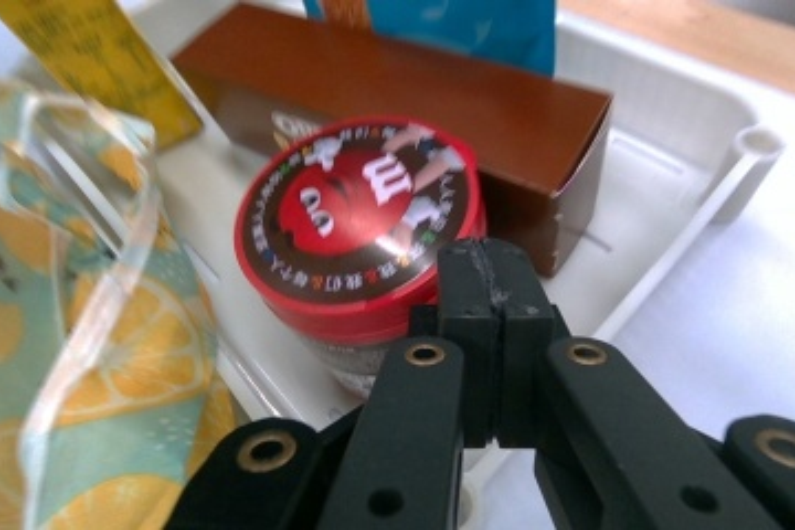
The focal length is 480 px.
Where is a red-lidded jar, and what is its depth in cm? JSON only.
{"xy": [354, 206], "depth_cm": 11.5}
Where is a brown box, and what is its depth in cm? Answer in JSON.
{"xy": [272, 65], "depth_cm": 19.8}
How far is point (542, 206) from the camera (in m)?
0.150
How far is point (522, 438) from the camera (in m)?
0.079
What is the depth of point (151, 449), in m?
0.100
